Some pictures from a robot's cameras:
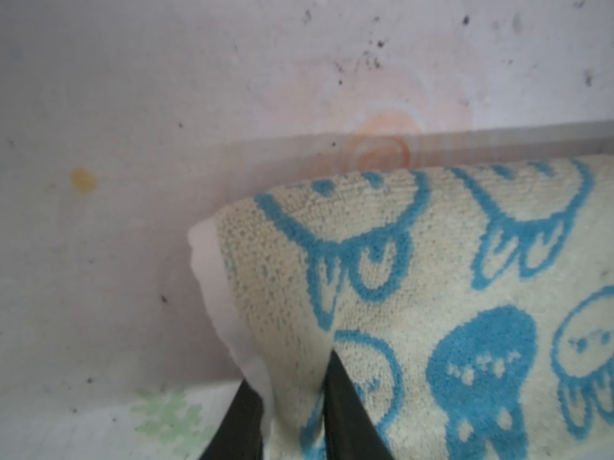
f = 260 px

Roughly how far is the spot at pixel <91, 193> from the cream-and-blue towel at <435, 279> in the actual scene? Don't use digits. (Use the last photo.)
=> ten centimetres
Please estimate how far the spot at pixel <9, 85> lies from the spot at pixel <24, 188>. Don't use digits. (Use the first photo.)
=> two centimetres
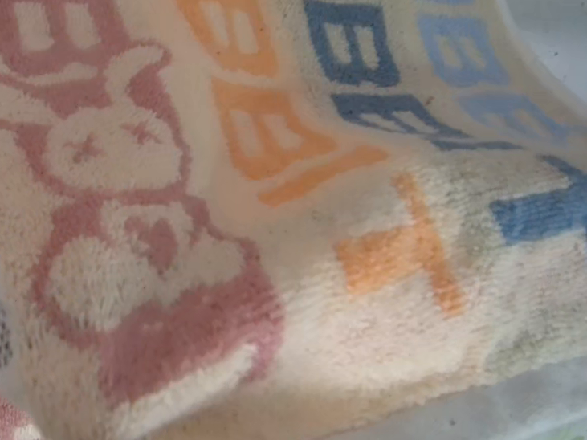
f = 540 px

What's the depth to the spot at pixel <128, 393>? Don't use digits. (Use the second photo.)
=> nine centimetres
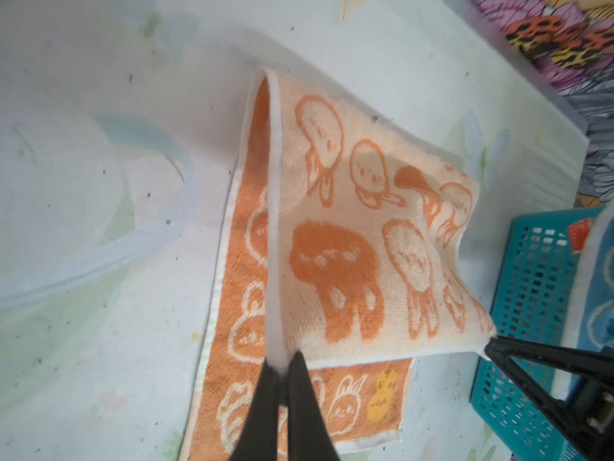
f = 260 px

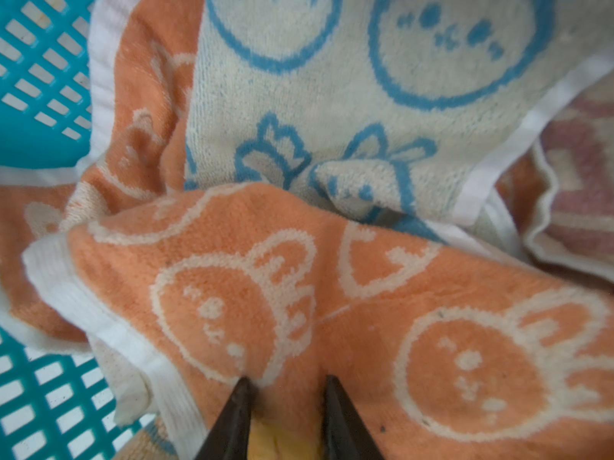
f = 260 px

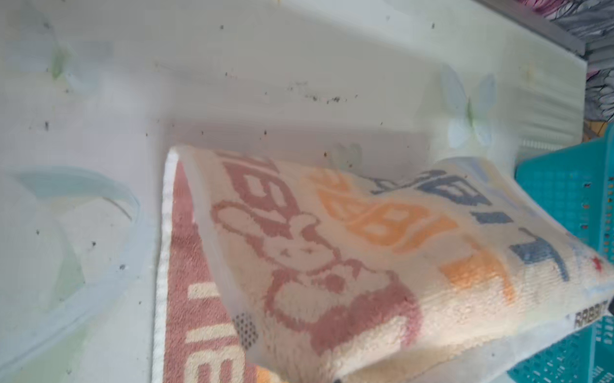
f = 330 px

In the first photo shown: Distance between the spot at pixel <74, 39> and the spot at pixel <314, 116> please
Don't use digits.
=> six centimetres
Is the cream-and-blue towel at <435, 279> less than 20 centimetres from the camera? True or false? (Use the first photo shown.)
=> true
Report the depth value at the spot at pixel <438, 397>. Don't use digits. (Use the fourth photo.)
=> nine centimetres
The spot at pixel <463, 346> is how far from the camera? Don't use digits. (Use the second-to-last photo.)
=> nine centimetres
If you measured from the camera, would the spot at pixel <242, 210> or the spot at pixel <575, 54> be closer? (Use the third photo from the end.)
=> the spot at pixel <242, 210>
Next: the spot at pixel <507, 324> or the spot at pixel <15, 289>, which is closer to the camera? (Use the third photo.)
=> the spot at pixel <15, 289>
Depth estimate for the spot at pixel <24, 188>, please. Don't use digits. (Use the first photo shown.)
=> six centimetres
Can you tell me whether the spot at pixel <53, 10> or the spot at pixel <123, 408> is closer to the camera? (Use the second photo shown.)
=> the spot at pixel <123, 408>
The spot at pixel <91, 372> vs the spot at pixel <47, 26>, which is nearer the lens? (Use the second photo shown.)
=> the spot at pixel <91, 372>
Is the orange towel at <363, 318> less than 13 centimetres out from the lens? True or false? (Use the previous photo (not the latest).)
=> true
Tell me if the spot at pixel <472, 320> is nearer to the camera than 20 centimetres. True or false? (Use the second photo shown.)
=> true
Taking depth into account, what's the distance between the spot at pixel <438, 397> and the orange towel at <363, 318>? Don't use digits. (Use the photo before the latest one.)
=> three centimetres
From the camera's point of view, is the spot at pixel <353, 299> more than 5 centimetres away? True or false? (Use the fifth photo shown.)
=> true
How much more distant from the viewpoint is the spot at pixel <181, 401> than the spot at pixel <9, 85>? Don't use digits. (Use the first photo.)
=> four centimetres
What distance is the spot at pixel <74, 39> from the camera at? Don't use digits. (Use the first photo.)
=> six centimetres
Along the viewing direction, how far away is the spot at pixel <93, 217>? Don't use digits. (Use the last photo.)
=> nineteen centimetres
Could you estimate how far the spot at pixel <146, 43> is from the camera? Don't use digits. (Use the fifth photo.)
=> twenty centimetres
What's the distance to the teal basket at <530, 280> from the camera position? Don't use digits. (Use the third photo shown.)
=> thirty-seven centimetres
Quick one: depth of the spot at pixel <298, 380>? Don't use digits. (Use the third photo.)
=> eight centimetres
